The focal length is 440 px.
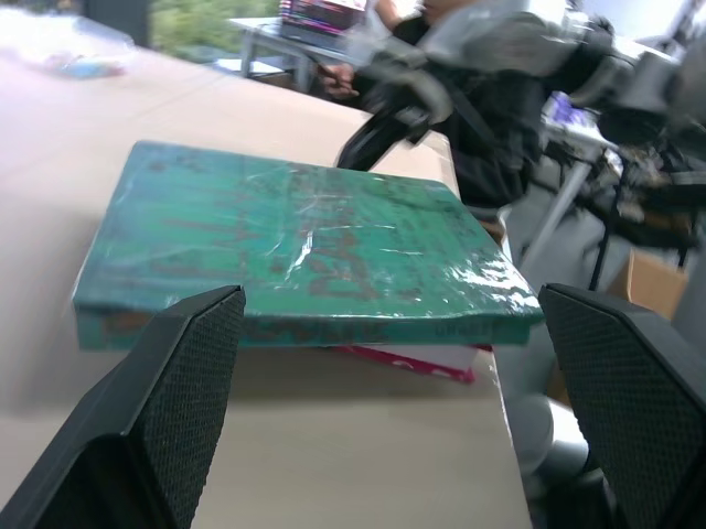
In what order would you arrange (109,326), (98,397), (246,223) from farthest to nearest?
1. (246,223)
2. (109,326)
3. (98,397)

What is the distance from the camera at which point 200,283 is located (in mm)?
198

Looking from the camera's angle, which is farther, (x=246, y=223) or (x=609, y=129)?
(x=609, y=129)

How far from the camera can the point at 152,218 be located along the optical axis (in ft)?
0.763

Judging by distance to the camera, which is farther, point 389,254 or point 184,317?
point 389,254

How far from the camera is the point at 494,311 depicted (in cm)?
23.4

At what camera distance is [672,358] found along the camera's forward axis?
0.215 ft

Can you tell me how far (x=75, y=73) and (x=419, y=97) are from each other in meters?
0.472

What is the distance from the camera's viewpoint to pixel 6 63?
52.8 cm

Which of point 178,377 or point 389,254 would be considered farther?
point 389,254

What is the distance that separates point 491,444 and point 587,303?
6.37 inches

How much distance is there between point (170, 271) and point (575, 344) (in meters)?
0.172

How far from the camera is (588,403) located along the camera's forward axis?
0.277 ft

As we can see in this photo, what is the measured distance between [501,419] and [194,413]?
20.3 centimetres

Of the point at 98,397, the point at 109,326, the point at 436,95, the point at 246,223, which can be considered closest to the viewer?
the point at 98,397

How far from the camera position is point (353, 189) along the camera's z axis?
1.066ft

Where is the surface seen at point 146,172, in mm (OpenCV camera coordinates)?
(-131, -60, 273)

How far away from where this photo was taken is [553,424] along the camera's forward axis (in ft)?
1.214

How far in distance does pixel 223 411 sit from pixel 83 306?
122 mm

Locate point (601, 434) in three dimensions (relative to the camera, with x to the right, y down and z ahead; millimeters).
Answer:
(46, 31, 79)

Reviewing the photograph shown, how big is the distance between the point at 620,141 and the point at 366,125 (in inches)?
8.63

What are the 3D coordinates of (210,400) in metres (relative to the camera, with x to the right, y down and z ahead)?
(-0.026, 0.025, 0.080)

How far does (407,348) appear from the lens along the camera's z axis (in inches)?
9.80
